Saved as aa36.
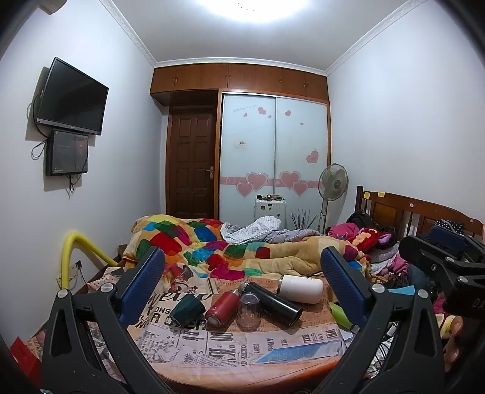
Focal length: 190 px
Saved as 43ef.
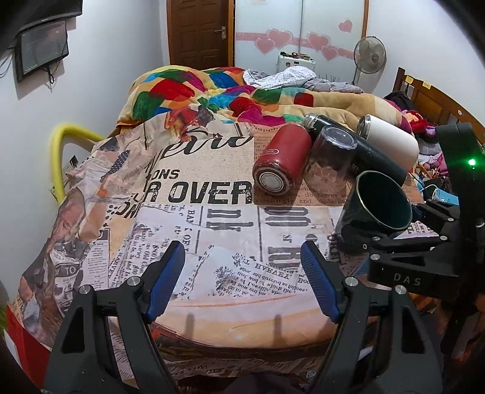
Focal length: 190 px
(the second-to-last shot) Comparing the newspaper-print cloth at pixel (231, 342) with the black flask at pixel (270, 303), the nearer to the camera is the newspaper-print cloth.
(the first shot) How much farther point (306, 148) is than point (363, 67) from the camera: 3.5 feet.
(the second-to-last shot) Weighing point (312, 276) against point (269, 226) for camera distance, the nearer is point (312, 276).
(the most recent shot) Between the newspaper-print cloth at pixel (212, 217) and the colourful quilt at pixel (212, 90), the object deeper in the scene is the colourful quilt.
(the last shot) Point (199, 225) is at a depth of 0.7 feet.
